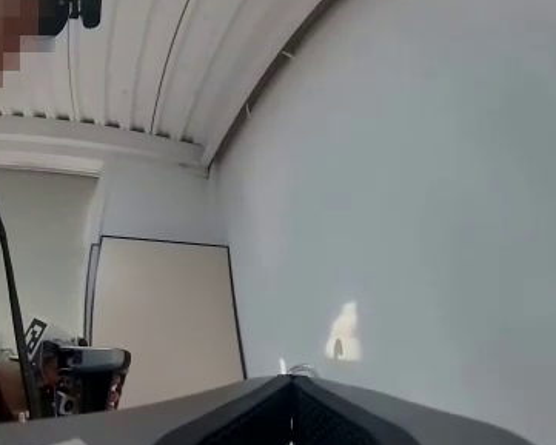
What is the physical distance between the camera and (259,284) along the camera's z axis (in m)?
1.320

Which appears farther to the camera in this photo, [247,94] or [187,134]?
[187,134]

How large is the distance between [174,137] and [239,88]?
1.030 metres

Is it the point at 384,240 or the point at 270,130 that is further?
the point at 270,130

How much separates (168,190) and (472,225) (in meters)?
2.347

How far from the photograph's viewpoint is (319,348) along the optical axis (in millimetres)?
822

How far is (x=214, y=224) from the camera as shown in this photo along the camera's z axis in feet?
7.346

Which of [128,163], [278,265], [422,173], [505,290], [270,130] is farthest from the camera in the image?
[128,163]

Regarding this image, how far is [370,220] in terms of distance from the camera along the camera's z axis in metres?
0.737

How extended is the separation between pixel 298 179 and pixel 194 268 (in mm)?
998

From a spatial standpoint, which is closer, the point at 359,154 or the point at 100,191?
the point at 359,154

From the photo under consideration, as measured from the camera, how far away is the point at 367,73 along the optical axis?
84.7cm

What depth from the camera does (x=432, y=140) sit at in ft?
1.928

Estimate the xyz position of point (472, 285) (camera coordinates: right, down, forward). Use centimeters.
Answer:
(45.9, 13.6, 43.0)

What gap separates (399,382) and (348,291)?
1.114 ft

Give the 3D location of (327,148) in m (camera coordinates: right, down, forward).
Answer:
(0.210, -0.325, 0.990)

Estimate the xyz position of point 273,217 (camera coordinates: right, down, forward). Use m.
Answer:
(-0.026, -0.027, 1.295)

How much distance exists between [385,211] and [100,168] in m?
2.488

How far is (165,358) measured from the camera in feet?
3.877

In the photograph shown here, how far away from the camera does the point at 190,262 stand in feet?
5.329

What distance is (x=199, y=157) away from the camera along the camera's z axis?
7.947ft

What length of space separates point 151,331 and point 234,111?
5.602 feet

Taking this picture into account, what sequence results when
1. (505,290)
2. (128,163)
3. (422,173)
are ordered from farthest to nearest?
(128,163) > (422,173) > (505,290)
